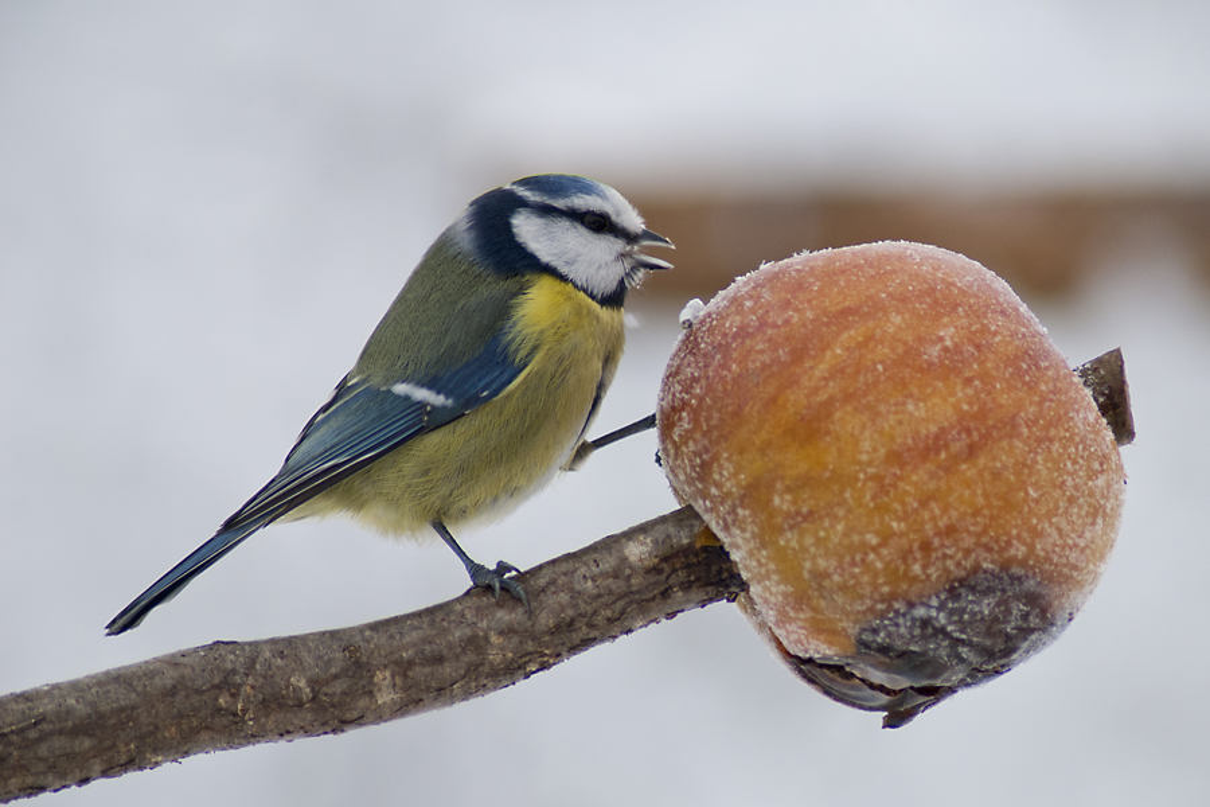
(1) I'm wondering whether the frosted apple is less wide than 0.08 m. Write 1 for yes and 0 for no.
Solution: 1
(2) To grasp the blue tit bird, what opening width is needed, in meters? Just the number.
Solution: 0.042
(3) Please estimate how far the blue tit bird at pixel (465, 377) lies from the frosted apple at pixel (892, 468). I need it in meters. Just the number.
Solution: 0.095
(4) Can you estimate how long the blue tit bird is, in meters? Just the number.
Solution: 0.121
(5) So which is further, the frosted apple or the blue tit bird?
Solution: blue tit bird
